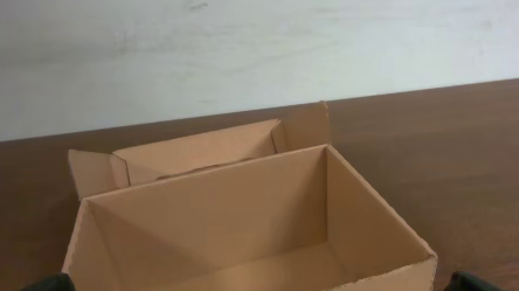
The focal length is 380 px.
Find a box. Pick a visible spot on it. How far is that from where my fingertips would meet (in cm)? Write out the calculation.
Where the fingertips would meet: pixel (261, 290), depth ~ 9.5 cm
Box: pixel (247, 262), depth ~ 33.5 cm
Ahead = object depth - fingertip depth = 33.5 - 9.5 = 24.0 cm
Right of the fingertips ~ -1.5 cm
Down from the fingertips ~ 6.0 cm
Straight-line distance = sqrt(ahead**2 + right**2 + down**2) = sqrt(24.0**2 + (-1.5)**2 + 6.0**2) = 24.8 cm
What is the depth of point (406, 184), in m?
0.414
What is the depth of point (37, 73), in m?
0.574
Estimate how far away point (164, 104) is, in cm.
61.6
